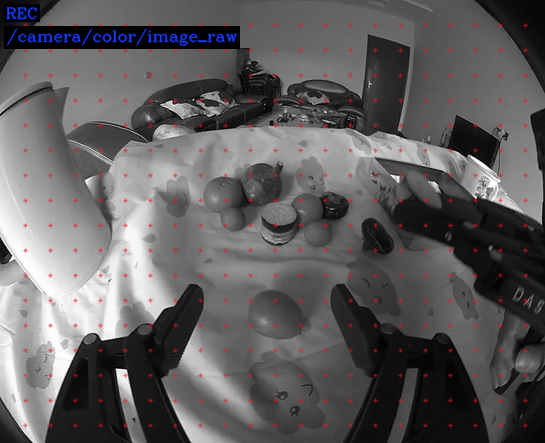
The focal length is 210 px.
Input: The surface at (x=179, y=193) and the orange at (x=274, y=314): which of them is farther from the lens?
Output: The surface at (x=179, y=193).
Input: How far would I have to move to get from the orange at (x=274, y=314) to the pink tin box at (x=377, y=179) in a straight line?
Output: Roughly 24.2 centimetres.
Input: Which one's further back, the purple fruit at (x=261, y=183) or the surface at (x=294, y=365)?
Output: The purple fruit at (x=261, y=183).
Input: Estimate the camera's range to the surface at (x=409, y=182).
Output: Roughly 10.2 centimetres.
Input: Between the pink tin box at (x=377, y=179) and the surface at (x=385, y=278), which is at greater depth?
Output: The pink tin box at (x=377, y=179).
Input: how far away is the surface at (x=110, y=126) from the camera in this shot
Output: Roughly 78.2 centimetres.
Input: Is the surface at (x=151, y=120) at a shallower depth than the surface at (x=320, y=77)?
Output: Yes.
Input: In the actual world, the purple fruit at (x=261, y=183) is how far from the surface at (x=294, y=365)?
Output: Roughly 18.4 centimetres.
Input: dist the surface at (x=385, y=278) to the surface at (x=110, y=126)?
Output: Roughly 129.7 centimetres.
